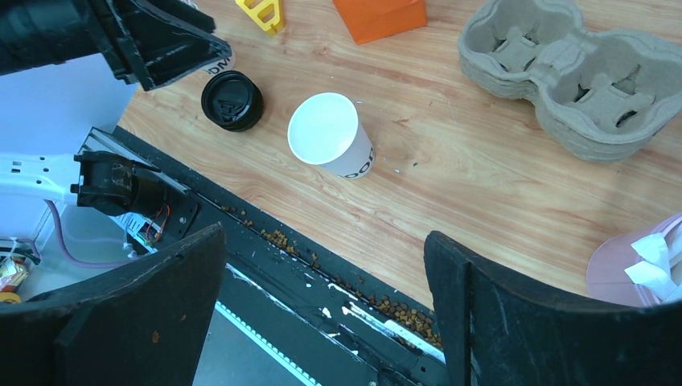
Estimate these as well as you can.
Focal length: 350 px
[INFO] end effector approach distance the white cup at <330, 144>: 20.7 centimeters
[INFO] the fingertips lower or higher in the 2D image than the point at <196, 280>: higher
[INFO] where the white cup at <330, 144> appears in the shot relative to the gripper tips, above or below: above
